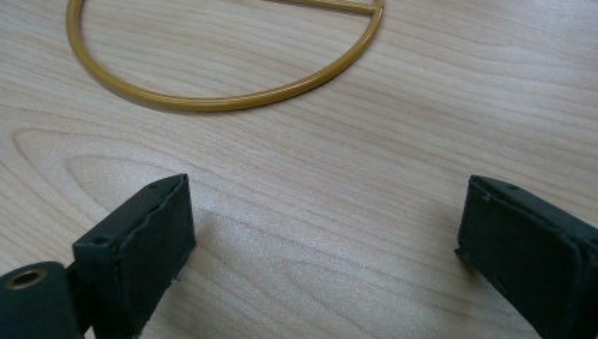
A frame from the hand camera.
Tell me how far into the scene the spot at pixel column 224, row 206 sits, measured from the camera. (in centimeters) about 11.8 cm
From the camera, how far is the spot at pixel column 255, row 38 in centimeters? about 16.4 cm
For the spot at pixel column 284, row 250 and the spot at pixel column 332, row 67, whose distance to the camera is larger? the spot at pixel column 332, row 67
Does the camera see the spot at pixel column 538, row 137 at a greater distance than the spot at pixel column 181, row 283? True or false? true
